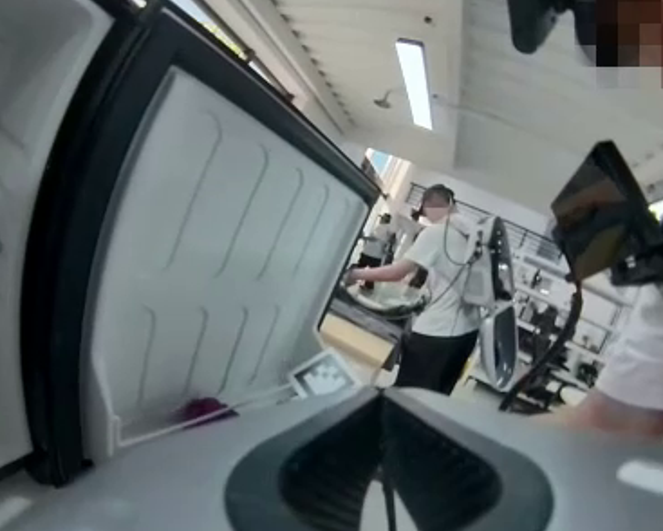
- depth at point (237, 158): 0.22m.
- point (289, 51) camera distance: 2.39m.
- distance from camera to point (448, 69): 1.65m.
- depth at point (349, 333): 1.12m.
